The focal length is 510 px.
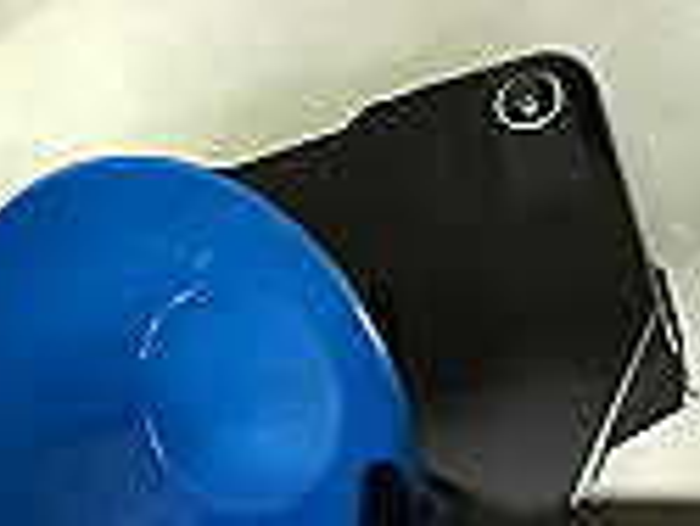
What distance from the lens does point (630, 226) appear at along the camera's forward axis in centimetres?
39.3

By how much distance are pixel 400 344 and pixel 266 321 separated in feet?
0.895

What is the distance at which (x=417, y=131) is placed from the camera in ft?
1.595

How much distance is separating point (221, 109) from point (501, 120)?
0.599 m

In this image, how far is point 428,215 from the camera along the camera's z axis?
460 millimetres

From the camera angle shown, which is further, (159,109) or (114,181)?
(159,109)

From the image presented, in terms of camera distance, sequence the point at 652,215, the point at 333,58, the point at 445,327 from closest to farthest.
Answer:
the point at 445,327 → the point at 652,215 → the point at 333,58

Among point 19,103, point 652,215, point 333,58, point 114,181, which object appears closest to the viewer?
point 114,181

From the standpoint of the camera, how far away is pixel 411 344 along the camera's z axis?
0.434 meters

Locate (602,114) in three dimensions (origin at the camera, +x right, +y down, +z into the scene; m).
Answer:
(0.207, -0.123, 0.428)

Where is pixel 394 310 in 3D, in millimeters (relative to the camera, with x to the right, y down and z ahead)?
(39, 42, 447)

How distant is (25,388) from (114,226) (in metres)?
0.071

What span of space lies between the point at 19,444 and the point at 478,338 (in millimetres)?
325

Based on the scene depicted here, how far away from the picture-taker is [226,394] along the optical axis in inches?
7.28

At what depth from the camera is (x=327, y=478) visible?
0.560 ft

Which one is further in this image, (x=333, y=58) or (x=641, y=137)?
(x=333, y=58)

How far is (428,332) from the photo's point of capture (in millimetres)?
431

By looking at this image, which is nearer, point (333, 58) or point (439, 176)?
point (439, 176)

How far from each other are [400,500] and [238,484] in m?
0.100

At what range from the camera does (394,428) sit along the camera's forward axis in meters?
0.137

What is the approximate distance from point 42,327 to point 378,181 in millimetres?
352

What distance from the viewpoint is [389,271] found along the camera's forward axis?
45.8 cm

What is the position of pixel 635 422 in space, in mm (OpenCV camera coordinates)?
(228, 128, 417)
